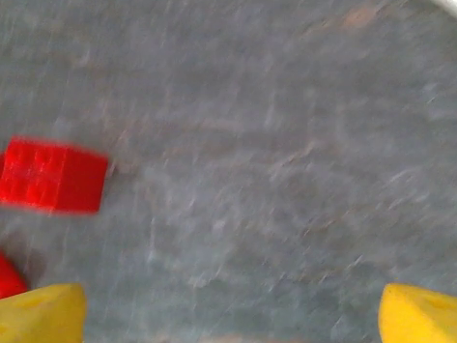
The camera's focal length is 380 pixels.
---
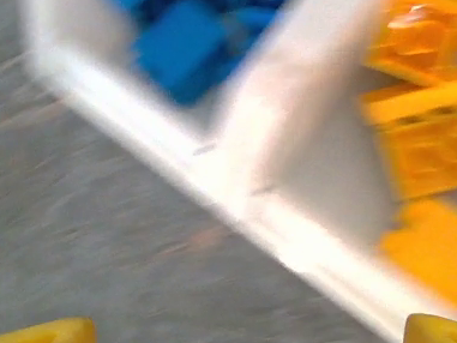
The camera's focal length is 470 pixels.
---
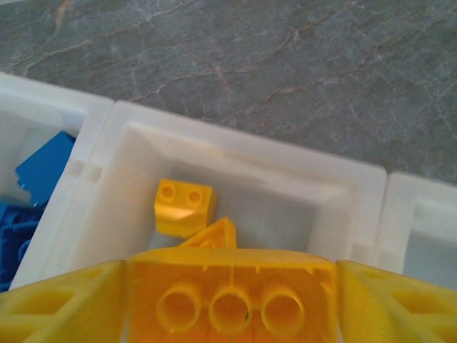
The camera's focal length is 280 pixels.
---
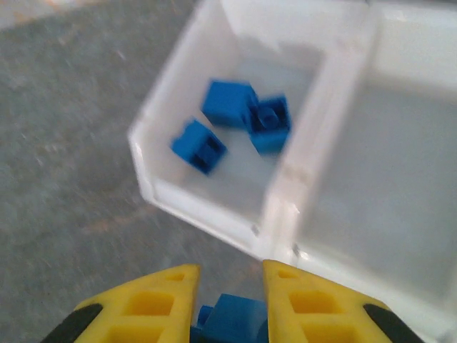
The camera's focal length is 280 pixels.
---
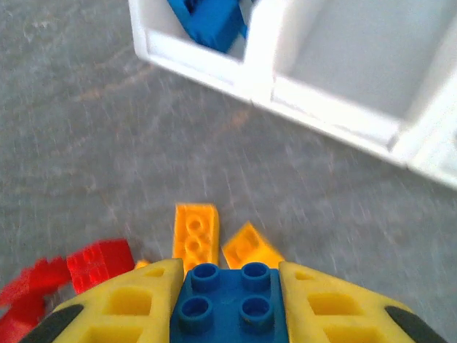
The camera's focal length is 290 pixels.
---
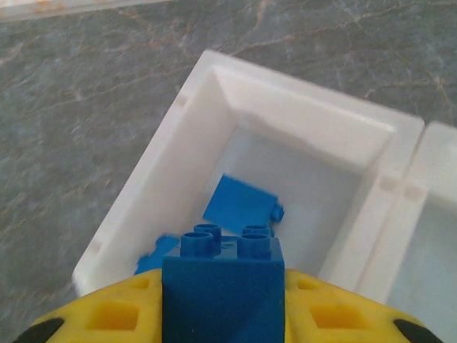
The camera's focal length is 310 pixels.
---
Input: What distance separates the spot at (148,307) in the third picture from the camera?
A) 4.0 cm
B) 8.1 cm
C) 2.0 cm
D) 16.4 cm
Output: B
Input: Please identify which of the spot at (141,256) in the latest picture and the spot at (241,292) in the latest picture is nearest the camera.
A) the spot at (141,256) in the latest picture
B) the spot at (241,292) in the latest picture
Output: B
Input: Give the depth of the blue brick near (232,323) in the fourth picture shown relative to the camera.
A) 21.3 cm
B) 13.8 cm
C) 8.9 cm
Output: C
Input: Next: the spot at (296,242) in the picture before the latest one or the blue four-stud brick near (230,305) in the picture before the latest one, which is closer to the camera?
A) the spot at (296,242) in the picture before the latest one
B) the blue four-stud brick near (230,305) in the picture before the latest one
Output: B
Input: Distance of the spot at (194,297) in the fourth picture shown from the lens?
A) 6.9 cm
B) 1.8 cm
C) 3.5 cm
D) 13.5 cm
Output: A
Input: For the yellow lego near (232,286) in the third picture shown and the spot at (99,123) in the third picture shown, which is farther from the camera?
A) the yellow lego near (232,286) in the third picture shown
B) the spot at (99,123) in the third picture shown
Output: B
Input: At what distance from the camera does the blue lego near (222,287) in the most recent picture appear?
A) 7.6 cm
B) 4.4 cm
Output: A
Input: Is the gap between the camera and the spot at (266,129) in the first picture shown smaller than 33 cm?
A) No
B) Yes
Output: B
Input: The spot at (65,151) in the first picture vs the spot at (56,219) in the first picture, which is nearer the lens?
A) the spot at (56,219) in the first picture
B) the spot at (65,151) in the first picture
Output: B
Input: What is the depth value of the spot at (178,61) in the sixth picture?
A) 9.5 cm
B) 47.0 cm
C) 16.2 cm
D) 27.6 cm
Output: D
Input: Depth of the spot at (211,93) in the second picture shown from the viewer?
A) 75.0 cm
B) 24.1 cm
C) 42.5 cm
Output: B
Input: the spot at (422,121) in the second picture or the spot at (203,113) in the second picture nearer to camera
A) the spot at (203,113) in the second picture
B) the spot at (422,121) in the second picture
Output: B
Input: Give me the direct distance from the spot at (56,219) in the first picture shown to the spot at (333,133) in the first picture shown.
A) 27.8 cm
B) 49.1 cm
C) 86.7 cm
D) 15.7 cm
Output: D
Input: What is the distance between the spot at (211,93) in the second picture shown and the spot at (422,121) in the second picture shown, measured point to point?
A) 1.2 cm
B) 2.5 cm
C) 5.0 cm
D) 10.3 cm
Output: D
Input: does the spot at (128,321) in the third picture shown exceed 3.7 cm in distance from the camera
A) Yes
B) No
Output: A
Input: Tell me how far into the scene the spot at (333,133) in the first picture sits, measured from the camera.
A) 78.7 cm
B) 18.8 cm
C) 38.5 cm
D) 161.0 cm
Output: B
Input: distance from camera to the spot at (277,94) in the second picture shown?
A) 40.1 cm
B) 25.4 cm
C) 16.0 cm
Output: C
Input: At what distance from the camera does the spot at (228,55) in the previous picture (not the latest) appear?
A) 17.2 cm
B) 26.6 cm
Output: B
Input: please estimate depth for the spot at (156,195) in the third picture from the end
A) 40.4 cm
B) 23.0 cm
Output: B
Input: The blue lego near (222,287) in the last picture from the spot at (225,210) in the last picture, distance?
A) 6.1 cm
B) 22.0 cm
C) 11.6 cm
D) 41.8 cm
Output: C
